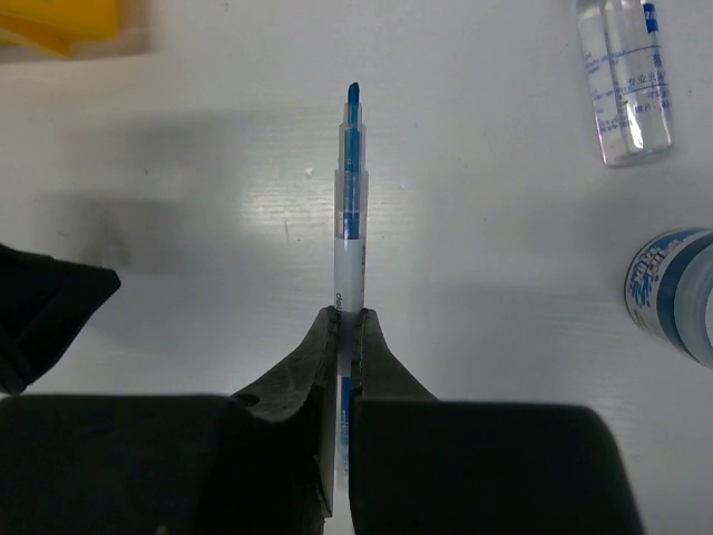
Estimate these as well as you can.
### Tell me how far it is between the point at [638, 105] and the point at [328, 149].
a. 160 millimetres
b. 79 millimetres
a. 160 millimetres

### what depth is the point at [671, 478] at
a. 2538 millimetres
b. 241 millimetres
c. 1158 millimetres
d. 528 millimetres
b. 241 millimetres

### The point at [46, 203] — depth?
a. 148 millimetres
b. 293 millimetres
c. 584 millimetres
b. 293 millimetres

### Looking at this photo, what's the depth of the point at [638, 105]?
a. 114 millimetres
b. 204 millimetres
b. 204 millimetres

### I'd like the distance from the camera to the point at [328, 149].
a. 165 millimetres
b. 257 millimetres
b. 257 millimetres

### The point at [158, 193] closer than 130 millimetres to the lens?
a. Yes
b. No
b. No

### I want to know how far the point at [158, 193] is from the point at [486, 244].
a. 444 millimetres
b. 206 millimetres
b. 206 millimetres

